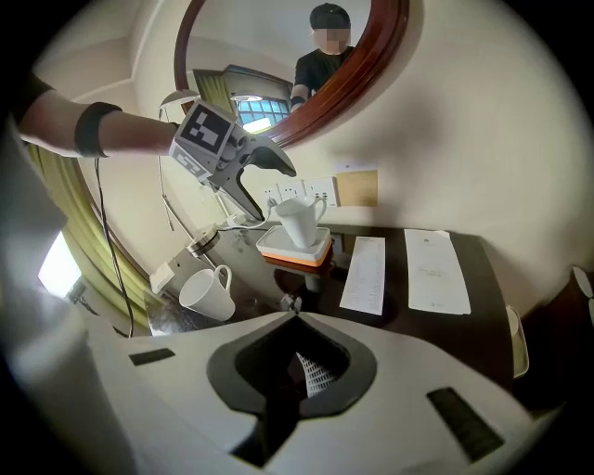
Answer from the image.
> Estimate depth: the tray at (295,248). Use a full sentence.
The range from the camera to the tray at (295,248) is 31.5 cm.
> how far away is the cup at (299,222) from the camera in this shot
Use a full sentence.
From where the picture was taken, the cup at (299,222) is about 25.6 cm away.
> how far away is point (358,314) from the camera in this shot
Use a full sentence.
Point (358,314) sits 20.2 cm from the camera.
> Which sits further from the lens, point (288,278) or point (224,126)? Use a full sentence.
From the camera's viewpoint, the farther of point (224,126) and point (288,278) is point (288,278).
> For this image, determine the depth of point (288,185). Use a full sentence.
Seen from the camera, point (288,185) lies at a depth of 41.3 cm.
> Looking at this photo, is point (374,197) or point (366,311) farther from where the picture was taken? Use a full sentence.
Looking at point (374,197) and point (366,311), the one further back is point (374,197).
> what is distance of point (327,249) to the camera
Use a full sentence.
Point (327,249) sits 32.0 cm from the camera.
